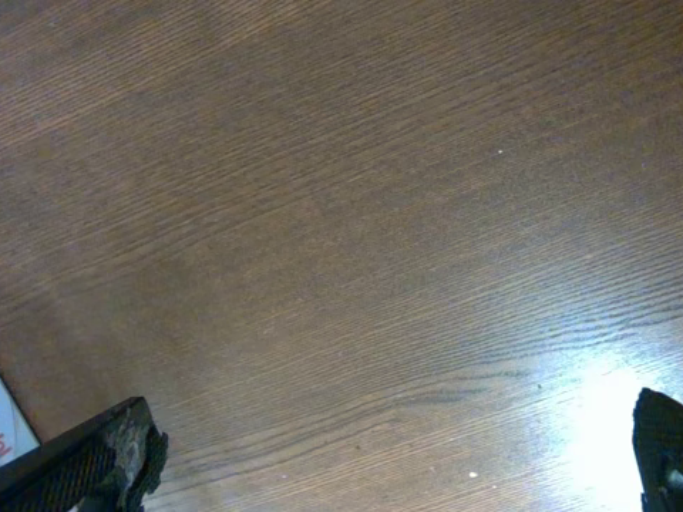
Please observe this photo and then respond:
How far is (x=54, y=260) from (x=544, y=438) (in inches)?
14.29

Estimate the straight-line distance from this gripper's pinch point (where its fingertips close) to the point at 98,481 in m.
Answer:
0.049

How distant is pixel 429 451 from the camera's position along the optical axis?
0.326m

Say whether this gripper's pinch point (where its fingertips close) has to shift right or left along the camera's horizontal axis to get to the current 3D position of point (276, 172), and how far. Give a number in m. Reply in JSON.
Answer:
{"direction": "left", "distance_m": 0.048}

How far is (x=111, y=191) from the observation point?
0.318m

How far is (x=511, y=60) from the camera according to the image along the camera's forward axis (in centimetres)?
27.6

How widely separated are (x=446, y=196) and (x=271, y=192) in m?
0.114

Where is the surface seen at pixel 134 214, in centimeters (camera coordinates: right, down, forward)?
(-13.8, -2.8, 31.9)

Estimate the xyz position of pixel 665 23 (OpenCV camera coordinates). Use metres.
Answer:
(0.196, -0.141, 0.262)

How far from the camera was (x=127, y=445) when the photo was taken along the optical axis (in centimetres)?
8.3

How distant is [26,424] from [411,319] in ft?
0.941

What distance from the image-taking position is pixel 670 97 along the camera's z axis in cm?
26.9

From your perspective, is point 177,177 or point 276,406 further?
point 276,406

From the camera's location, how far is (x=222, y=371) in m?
0.332

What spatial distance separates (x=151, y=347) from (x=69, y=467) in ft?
0.929

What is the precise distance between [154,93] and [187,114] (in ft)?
0.081

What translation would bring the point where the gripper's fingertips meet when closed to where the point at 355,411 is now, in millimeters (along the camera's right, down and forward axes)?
(3, 76, 232)

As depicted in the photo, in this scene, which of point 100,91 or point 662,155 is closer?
point 662,155

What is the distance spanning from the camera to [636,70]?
26.8 cm

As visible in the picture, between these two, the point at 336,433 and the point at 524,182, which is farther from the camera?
the point at 336,433

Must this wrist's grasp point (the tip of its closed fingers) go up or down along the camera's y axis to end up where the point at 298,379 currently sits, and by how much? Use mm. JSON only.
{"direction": "down", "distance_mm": 52}

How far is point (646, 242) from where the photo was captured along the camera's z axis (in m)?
0.285

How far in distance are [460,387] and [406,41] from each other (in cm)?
23.0

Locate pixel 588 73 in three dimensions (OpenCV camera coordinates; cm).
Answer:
(15.2, -11.3, 27.2)

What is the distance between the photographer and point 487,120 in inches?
11.16

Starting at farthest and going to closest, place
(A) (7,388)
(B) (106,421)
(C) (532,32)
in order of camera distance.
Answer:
(A) (7,388), (C) (532,32), (B) (106,421)

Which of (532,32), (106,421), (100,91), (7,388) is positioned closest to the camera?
(106,421)
